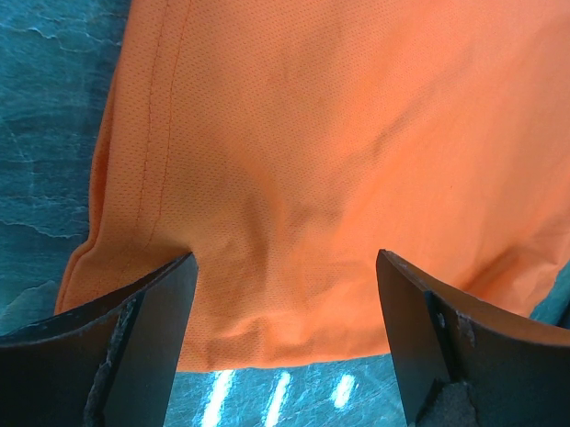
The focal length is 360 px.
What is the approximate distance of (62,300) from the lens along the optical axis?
12.7cm

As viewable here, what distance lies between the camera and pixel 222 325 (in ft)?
0.56

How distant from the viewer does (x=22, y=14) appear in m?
0.10

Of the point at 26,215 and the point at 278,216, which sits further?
the point at 278,216

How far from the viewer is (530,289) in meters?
0.34

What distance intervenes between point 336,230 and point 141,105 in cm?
11.6

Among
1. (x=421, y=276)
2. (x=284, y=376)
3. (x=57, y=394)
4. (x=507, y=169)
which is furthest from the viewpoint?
(x=507, y=169)

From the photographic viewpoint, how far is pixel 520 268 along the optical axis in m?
0.33

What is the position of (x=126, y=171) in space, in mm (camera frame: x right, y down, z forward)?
(-55, -15, 124)

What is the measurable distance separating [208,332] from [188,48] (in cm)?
12.1

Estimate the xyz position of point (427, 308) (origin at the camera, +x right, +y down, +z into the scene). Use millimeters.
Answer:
(37, 25, 93)

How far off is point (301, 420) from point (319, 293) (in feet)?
0.34

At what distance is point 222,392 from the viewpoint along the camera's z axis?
193 mm

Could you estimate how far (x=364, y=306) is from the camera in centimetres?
23.9

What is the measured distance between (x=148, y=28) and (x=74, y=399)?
0.10 m

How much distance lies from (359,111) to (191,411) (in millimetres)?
174

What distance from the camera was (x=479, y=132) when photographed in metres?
0.24

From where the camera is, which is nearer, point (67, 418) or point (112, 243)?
point (67, 418)

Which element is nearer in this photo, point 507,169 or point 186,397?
point 186,397

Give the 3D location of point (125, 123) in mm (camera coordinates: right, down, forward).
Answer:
(-53, -30, 119)

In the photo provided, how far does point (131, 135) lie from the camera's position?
12.1 cm

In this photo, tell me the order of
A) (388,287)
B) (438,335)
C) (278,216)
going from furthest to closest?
(278,216) → (388,287) → (438,335)
